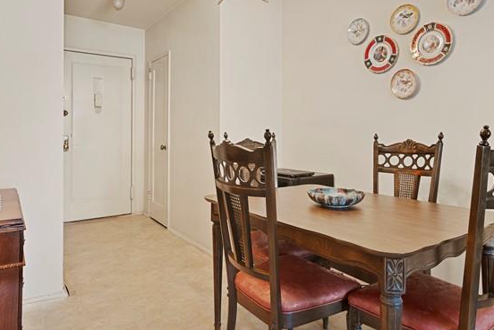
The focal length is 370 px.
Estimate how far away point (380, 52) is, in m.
2.79
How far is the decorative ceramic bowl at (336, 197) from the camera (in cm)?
182.0
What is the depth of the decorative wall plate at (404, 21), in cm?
263.3
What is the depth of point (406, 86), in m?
2.62
